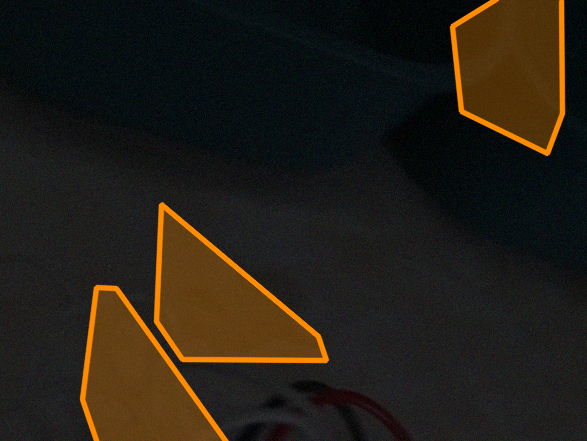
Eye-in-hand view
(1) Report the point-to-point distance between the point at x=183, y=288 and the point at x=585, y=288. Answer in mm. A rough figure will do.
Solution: 175 mm
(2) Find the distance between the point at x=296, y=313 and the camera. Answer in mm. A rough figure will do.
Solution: 225 mm
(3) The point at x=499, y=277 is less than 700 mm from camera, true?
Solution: yes
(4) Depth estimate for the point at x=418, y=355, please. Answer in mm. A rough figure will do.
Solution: 242 mm
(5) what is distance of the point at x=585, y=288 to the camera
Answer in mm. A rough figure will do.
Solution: 306 mm
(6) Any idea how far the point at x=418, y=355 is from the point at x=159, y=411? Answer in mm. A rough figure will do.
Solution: 94 mm
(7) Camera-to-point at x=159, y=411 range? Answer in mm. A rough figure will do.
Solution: 184 mm
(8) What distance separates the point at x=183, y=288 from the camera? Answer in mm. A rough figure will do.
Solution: 209 mm
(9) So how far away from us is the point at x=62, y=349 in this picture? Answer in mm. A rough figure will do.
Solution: 181 mm
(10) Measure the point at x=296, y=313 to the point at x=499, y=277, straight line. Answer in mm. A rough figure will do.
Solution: 93 mm
